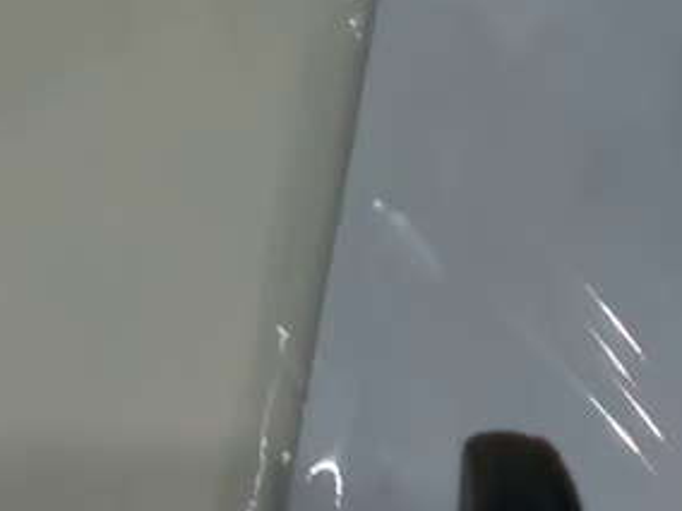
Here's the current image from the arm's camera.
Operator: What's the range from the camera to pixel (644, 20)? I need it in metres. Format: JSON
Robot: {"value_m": 0.415}
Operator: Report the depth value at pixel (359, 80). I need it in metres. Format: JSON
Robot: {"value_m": 0.406}
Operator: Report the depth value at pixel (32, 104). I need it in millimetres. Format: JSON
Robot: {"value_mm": 396}
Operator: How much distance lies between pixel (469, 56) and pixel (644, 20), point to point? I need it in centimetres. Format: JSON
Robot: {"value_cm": 5.1}
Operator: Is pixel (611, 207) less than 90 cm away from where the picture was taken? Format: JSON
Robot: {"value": true}
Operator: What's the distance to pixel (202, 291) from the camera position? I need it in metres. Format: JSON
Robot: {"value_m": 0.391}
